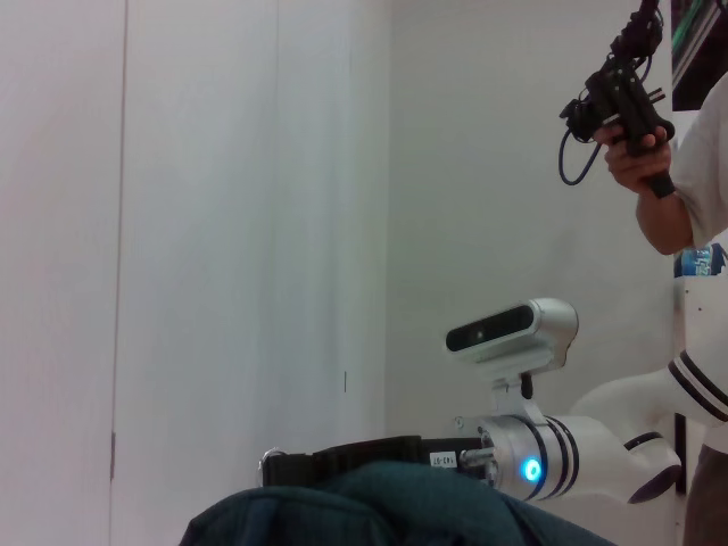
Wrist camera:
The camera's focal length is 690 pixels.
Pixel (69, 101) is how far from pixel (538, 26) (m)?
1.39 m or so.
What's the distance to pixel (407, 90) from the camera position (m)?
1.76 m.
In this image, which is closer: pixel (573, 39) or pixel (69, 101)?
Pixel (69, 101) is nearer the lens.
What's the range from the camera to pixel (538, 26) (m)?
1.71 m from the camera.
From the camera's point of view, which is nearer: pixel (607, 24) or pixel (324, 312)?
Pixel (324, 312) is the nearer one.
